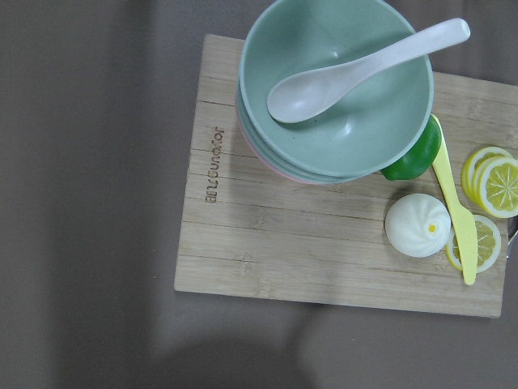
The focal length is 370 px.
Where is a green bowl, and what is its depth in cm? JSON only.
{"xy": [355, 121], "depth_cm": 30.8}
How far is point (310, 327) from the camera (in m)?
0.369
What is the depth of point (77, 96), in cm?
34.4
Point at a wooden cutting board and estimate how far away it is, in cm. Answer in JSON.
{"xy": [323, 267], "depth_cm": 36.4}
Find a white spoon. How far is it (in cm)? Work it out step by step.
Pixel: (355, 70)
Opposite edges: (267, 109), (468, 37)
Span in pixels = sqrt((468 - 267)^2 + (109 - 37)^2) = 214 px
Actual span: about 14.9 cm
Distance = focal length * actual span / span in pixels = 370 * 14.9 / 214 = 25.8 cm
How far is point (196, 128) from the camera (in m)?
0.349
